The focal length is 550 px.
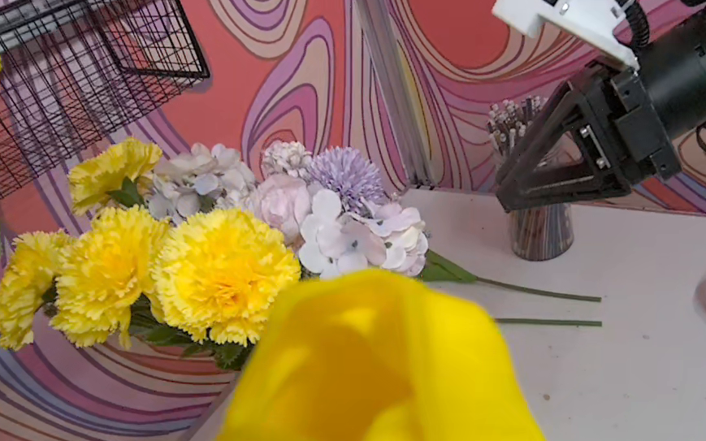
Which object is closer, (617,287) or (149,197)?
(149,197)

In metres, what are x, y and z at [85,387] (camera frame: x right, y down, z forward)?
(-0.293, 0.176, 0.626)

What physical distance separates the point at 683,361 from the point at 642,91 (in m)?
0.342

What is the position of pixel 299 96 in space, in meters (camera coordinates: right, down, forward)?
(-0.073, -0.168, 0.821)

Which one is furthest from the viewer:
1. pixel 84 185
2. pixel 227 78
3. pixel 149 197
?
pixel 227 78

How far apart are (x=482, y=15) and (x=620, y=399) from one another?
0.517m

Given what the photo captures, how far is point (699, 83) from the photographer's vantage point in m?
0.301

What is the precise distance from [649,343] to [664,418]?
0.088m

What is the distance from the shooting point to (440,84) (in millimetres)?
889

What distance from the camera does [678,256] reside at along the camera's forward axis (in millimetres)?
620

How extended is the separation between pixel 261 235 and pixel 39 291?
0.539 feet

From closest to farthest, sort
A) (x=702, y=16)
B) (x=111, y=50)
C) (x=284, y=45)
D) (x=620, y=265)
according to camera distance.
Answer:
1. (x=702, y=16)
2. (x=111, y=50)
3. (x=620, y=265)
4. (x=284, y=45)

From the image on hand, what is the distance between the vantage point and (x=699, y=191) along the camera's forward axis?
714mm

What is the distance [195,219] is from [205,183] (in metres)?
0.139

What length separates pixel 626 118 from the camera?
30.2cm

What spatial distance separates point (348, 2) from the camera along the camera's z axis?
859 millimetres

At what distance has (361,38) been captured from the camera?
886 mm

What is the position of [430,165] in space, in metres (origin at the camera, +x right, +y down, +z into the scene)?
(0.150, -0.093, 1.008)

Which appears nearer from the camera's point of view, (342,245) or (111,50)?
(342,245)

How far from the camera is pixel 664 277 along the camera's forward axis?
605 mm

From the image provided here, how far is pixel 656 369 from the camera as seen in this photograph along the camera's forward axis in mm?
517

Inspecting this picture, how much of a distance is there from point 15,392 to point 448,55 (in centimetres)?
69.2
